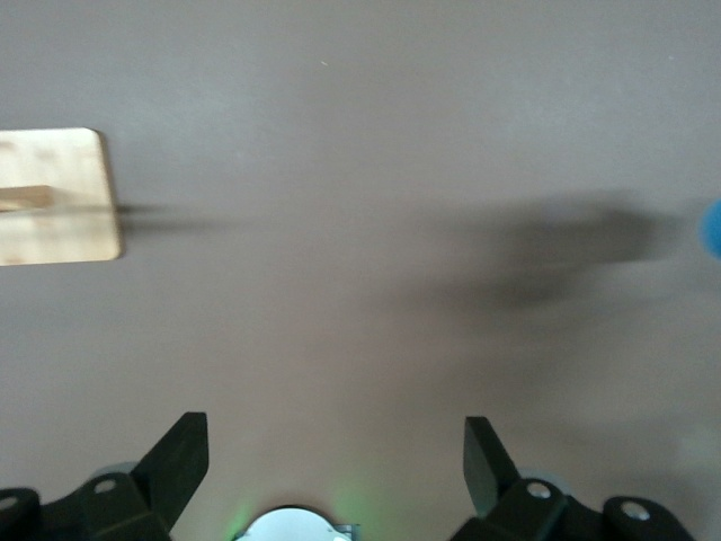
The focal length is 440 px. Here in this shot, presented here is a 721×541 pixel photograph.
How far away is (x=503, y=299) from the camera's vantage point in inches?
24.05

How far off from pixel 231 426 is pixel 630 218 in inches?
24.96

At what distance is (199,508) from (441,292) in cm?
49.6

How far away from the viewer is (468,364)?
633 millimetres

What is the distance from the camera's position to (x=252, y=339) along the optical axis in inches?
23.72

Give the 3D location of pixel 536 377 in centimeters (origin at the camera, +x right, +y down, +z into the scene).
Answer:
(25.6, 15.1, 64.5)

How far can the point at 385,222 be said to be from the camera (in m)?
0.573

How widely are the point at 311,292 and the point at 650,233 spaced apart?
47.5cm

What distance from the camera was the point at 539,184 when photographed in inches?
22.56

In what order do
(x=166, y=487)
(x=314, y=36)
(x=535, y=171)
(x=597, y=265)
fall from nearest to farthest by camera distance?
(x=166, y=487), (x=314, y=36), (x=535, y=171), (x=597, y=265)

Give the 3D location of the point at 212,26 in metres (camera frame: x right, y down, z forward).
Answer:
(-0.176, -0.288, 0.502)

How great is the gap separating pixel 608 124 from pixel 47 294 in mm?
764

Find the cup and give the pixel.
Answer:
[712,229]

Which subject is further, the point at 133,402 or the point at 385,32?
the point at 133,402

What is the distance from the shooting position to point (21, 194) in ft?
1.532

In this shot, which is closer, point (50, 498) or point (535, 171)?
point (535, 171)

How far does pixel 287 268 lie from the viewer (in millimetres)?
580

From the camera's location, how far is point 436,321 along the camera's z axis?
0.613 m
